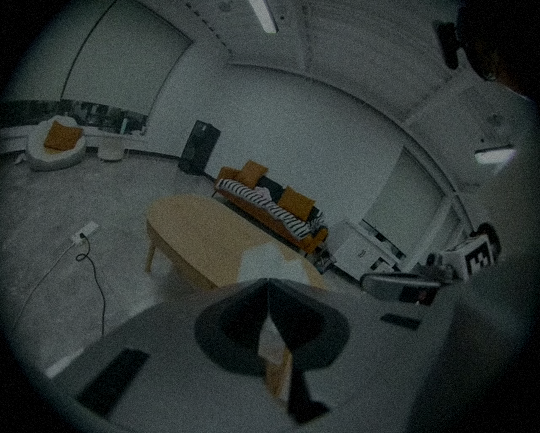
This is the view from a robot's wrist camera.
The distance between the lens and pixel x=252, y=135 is 2.11 m.
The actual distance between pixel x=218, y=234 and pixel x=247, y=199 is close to 1.13 m.
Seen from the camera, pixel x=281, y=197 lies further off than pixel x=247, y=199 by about 0.33 m.
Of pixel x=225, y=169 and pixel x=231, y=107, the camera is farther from pixel x=231, y=107.
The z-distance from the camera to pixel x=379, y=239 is 1.92 m.
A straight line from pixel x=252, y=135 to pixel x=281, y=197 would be 1.30 m long.
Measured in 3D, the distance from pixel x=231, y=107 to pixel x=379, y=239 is 3.90 m.
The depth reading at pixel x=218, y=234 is 0.56 m.
